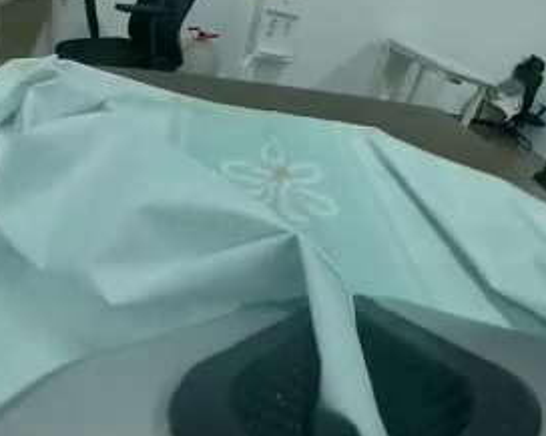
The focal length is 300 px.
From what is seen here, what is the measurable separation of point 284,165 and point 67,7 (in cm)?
229.1

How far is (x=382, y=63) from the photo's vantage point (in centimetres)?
243.0

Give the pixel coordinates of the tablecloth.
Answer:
(161, 220)

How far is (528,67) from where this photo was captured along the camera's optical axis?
269.6 centimetres

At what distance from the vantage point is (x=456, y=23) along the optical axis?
2.243 metres

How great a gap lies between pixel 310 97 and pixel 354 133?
0.158m

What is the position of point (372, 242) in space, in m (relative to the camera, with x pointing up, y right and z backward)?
(-0.029, 0.106, -0.321)

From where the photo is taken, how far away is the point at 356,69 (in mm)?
2453

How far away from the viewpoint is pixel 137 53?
1414 millimetres

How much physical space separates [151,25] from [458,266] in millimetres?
1416

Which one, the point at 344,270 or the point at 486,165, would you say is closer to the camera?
the point at 344,270

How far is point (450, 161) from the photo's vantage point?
19.45 inches

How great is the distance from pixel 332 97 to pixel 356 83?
89.75 inches

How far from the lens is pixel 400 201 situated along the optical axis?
1.240 ft

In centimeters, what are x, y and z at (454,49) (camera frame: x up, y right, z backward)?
(173.4, 188.5, -247.1)

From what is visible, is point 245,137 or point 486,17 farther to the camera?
point 486,17

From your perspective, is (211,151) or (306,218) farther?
(211,151)

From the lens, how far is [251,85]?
555 millimetres
